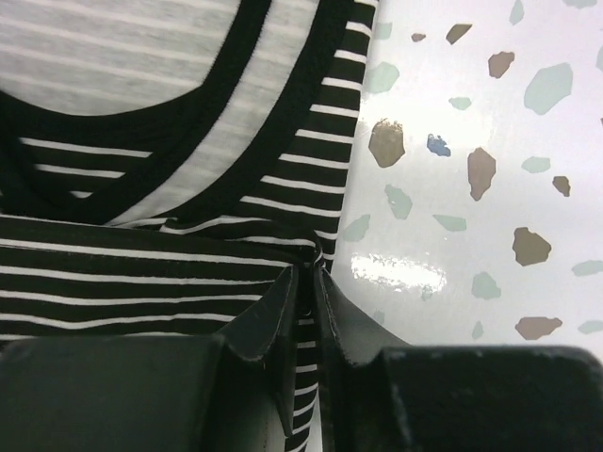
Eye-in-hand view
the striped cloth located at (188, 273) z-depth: 145 mm
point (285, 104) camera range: 136 mm
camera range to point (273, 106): 136 mm
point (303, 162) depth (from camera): 142 mm
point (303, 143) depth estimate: 140 mm
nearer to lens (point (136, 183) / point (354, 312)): Point (354, 312)
